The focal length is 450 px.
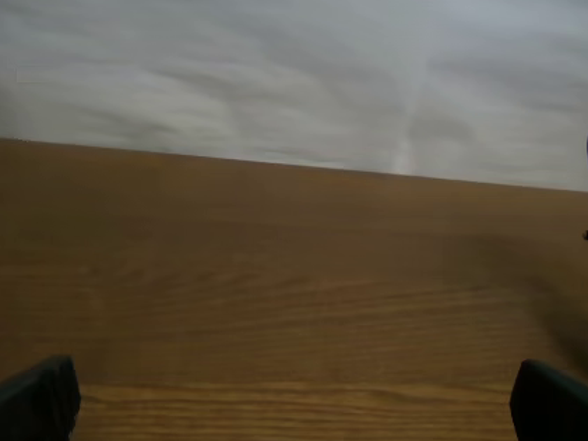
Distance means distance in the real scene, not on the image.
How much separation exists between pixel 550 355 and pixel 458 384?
4.12 inches

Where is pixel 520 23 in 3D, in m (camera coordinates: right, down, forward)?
(0.293, -0.256, 0.584)

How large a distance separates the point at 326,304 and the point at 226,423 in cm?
14.3

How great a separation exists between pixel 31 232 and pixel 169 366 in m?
0.209

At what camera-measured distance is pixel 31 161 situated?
21.00 inches

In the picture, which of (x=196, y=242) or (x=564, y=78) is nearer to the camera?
(x=196, y=242)

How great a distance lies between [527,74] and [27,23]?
639 millimetres

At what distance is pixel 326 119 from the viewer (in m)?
0.624

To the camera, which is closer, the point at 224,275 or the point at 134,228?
the point at 224,275

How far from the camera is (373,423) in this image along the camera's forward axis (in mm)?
297

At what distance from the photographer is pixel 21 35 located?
20.58 inches

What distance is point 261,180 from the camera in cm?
58.6

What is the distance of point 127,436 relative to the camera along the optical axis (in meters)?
0.262

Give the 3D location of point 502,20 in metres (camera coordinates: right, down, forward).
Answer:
(0.268, -0.258, 0.580)

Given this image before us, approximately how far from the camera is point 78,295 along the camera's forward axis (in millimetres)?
355

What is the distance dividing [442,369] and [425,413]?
4.9 cm

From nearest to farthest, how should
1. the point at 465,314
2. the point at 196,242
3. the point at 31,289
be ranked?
1. the point at 31,289
2. the point at 465,314
3. the point at 196,242

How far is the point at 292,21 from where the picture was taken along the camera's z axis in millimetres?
555

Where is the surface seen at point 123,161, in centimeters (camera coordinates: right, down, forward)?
(-21.7, -7.5, 57.2)

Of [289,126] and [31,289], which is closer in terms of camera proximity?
[31,289]

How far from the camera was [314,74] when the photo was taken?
1.938 ft

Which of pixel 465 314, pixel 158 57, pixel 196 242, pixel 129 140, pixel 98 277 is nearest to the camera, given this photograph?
pixel 98 277

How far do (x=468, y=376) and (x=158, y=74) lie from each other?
48.3 centimetres
